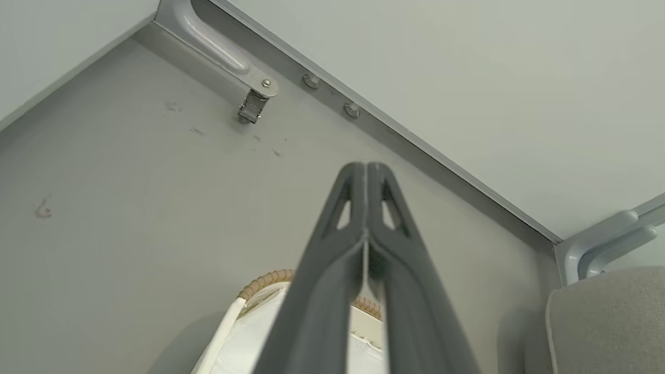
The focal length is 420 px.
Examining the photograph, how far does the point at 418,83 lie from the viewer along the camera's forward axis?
722mm

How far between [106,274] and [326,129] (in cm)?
45.2

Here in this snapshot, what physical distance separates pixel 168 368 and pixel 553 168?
0.722 metres

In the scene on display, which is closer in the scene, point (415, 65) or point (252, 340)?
point (252, 340)

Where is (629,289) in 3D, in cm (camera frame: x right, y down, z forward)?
(43.3, 15.0, 58.7)

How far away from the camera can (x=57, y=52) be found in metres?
0.424

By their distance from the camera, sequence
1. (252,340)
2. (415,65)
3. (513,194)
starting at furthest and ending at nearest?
(513,194) > (415,65) > (252,340)

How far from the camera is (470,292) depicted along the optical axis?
779 millimetres

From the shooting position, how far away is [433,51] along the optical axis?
673 millimetres

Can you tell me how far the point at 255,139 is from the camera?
2.261 feet

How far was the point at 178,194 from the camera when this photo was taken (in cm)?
57.1

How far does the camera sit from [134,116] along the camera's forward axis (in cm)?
59.1

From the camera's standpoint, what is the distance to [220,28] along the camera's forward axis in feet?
2.536

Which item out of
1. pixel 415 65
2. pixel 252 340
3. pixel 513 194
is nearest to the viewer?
pixel 252 340

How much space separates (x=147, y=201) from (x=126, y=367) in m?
0.196

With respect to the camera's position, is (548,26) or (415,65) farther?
(415,65)

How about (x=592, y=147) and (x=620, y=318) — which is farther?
(x=592, y=147)

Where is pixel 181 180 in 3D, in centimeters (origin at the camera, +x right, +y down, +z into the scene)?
(-20.7, -1.0, 58.4)

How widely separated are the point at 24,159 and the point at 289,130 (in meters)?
0.384

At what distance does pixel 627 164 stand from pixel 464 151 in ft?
0.982

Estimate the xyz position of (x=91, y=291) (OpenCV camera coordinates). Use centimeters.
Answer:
(-25.8, 11.1, 46.2)

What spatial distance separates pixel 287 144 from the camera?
721 mm
